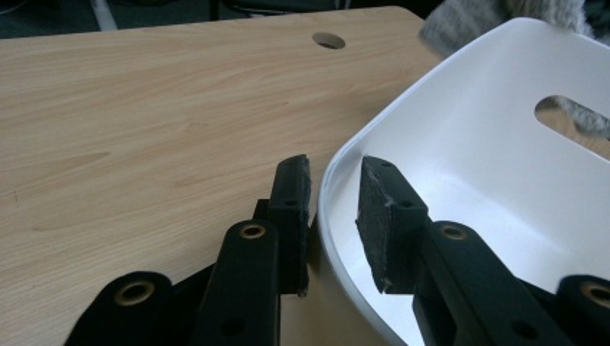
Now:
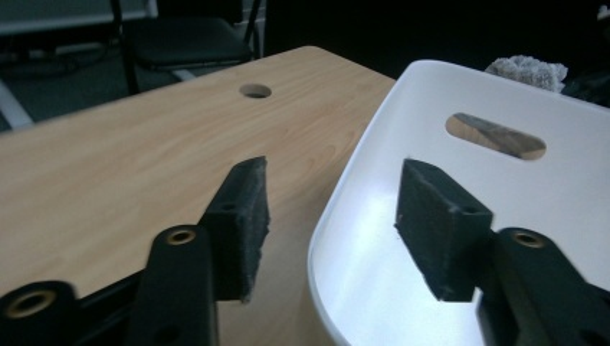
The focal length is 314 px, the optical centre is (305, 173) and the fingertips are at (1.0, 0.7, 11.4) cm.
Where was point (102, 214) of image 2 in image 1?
[153, 122]
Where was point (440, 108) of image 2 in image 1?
[532, 87]
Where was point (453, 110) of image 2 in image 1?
[549, 91]
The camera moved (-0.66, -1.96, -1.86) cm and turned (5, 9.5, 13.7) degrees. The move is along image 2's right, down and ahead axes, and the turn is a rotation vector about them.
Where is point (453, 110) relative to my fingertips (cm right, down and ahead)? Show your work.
In image 1: (549, 91)
Lens distortion: small
Corrected for the turn = (549, 91) rotated by (-5, -9.5, -13.7) degrees = (451, 83)
Parallax in y = 83 - 110 = -27 px
Pixels from centre = 83 - 173 = -90 px
Depth = (focal length * move down - pixels from centre * move ahead) / parallax = (314 * (-1.96) - (-90) * (-1.86)) / (-27) = (-615.44 - 167.4) / (-27) = -782.84 / (-27) = 29.0 cm
Right of the camera ≈ 13.9 cm
Down from the camera ≈ -5.9 cm
From the fingertips = (right, down, depth) - fingertips = (13.9, -5.9, 29.0) - (1.0, 0.7, 11.4) = (12.9, -6.6, 17.6) cm
Would closing now pinch that exact spot? no
